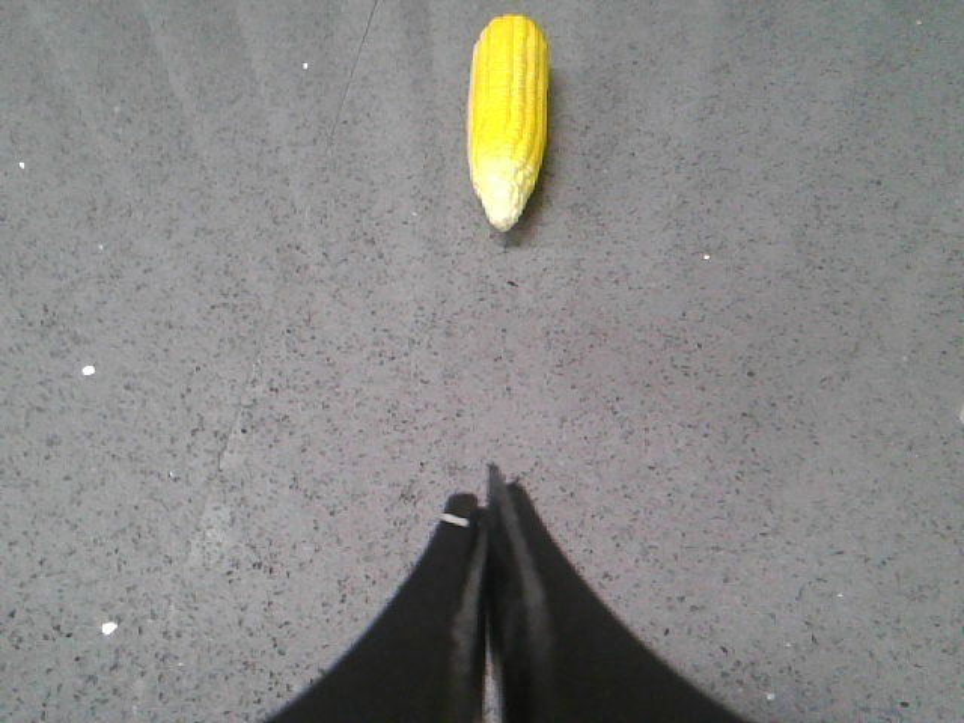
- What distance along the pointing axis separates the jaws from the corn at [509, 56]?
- approx. 15.3 inches
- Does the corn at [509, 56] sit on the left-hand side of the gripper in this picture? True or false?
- false
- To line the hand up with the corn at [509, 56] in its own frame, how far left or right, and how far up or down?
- right by 0.5 inches, then up by 3.0 inches
